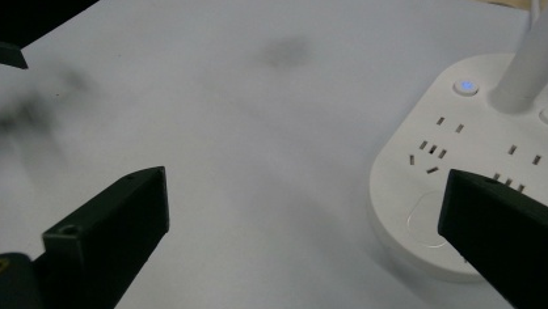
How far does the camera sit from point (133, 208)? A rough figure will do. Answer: 3 in from the camera.
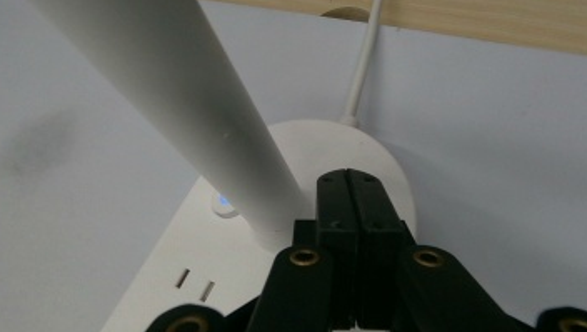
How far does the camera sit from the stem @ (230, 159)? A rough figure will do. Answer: 4 in from the camera.
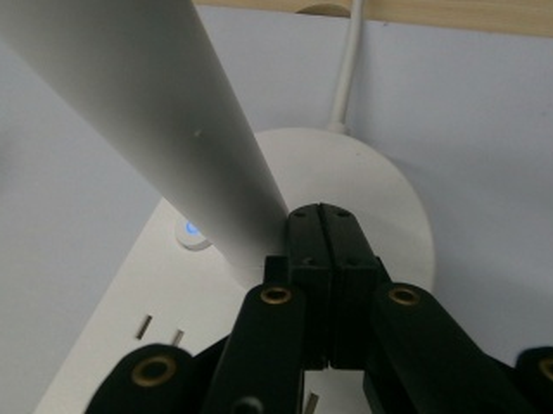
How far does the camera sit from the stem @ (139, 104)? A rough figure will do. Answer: 2 in from the camera.
